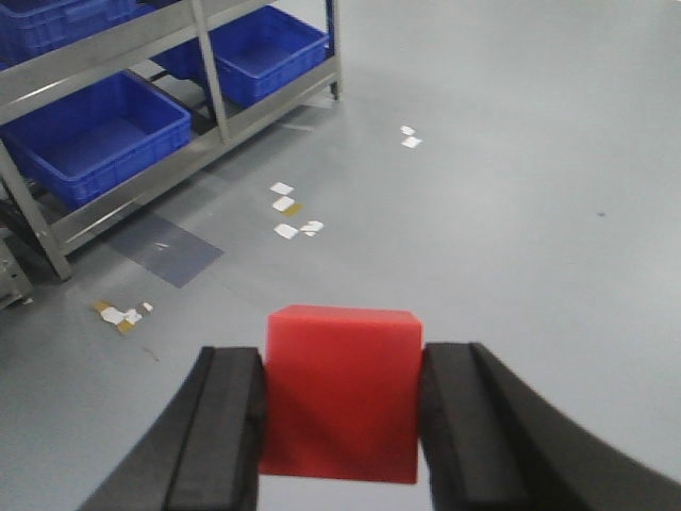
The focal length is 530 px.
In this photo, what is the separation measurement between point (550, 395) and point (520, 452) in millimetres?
1197

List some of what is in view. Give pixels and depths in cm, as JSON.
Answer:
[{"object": "red block", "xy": [341, 395], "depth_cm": 11.4}]

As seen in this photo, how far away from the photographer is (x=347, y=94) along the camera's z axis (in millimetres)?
2295

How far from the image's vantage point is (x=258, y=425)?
4.14 inches

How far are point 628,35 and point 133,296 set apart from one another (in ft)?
7.547

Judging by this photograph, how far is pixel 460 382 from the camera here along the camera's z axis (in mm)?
101

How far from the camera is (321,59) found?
2145 mm

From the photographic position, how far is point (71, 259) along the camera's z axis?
69.58 inches

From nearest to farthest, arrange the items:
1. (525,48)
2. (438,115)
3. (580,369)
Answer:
(580,369), (438,115), (525,48)

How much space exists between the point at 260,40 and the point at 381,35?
84.1 cm

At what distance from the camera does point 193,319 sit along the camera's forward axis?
4.510ft

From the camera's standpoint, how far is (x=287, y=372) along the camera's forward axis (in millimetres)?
114

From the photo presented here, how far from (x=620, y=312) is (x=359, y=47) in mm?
1923

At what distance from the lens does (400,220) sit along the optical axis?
5.176ft

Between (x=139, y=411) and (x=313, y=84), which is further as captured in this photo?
(x=313, y=84)

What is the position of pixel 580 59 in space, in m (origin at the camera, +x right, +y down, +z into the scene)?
(1.003, -0.745, 2.217)

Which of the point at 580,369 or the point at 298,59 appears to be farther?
the point at 298,59

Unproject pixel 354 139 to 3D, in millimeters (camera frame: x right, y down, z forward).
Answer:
(58, -371, 1999)
